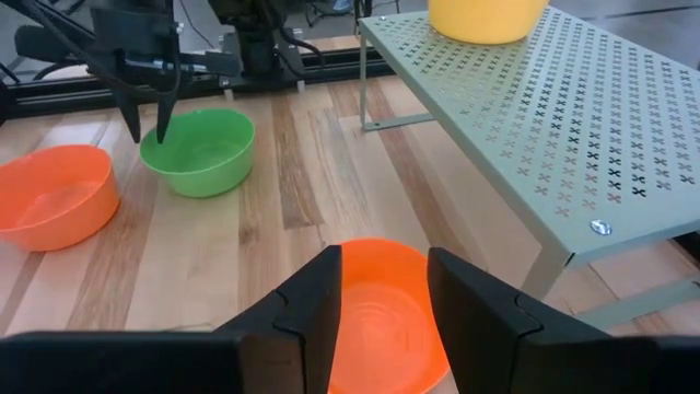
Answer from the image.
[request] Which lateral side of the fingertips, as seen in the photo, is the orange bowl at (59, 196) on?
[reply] left
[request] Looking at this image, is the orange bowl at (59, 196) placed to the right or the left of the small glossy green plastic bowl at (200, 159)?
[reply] left
